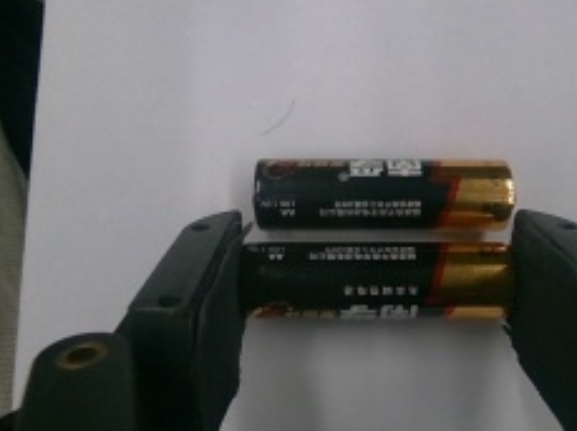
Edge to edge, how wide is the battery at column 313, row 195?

1.3 centimetres.

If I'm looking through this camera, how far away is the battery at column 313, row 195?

10.3 centimetres.

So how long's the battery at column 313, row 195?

4.7 centimetres.

